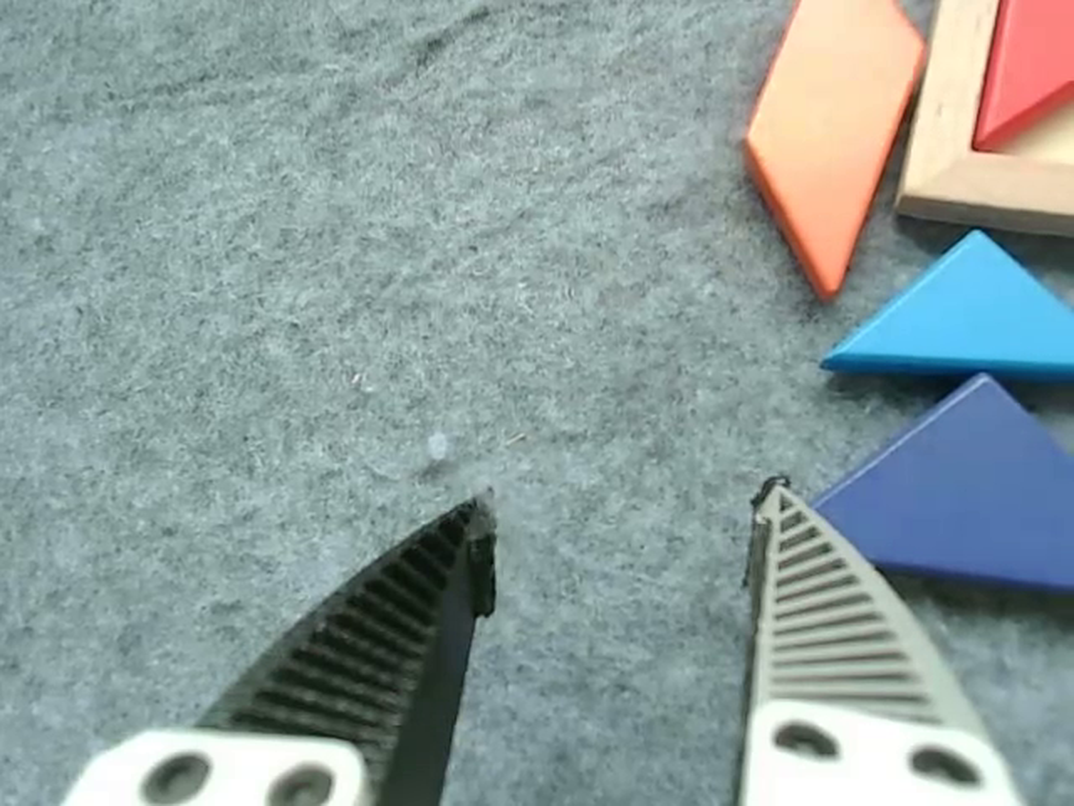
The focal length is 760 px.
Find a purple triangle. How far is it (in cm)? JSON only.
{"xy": [957, 494], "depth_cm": 12.3}
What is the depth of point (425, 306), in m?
0.17
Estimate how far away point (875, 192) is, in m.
0.14
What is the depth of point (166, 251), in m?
0.19
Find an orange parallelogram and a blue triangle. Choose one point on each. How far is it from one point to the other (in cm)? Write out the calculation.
Orange parallelogram: pixel (834, 126), depth ≈ 13.9 cm
Blue triangle: pixel (965, 309), depth ≈ 12.9 cm
Offset in the image plane ≈ 3.9 cm
Depth offset = 13.9 - 12.9 = 1.0 cm
Total distance = sqrt(offset in the image plane^2 + depth offset^2) = sqrt(3.9^2 + 1.0^2) = 4.0 cm
